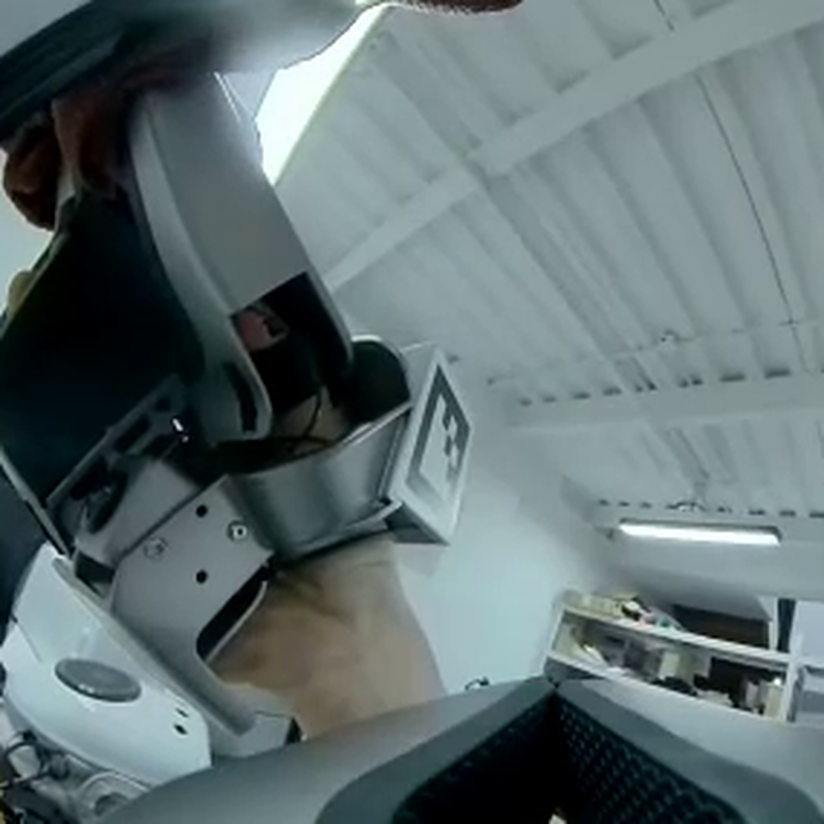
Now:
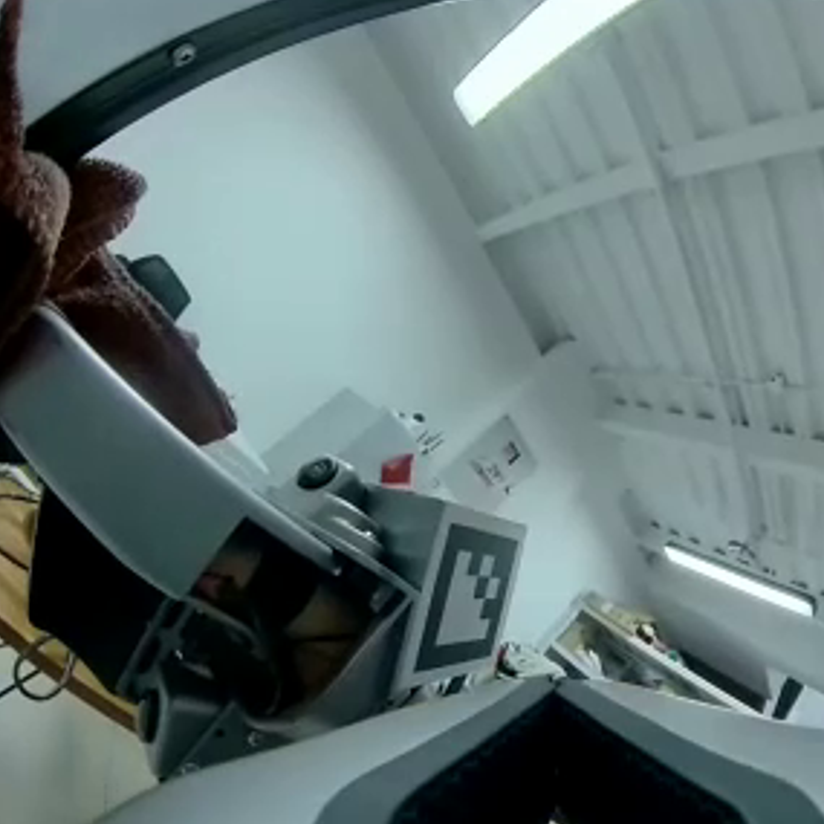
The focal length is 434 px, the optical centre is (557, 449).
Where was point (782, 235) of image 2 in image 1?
[625, 197]
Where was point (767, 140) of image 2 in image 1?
[580, 104]
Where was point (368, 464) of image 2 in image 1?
hidden
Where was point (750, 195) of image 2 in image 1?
[580, 166]
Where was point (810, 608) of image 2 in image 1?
[775, 536]
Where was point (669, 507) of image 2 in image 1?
[610, 484]
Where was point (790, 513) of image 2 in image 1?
[725, 454]
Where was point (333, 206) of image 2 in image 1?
hidden
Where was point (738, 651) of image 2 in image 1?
[724, 591]
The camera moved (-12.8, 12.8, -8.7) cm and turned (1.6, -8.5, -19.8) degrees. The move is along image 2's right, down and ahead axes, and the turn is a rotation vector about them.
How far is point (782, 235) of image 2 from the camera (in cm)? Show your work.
Same point in image 1: (625, 197)
Lens distortion: too large to triangulate
Depth by eye ≈ 149.1 cm
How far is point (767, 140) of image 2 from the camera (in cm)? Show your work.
Same point in image 1: (580, 104)
Lens distortion: too large to triangulate
Depth by eye ≈ 117.9 cm
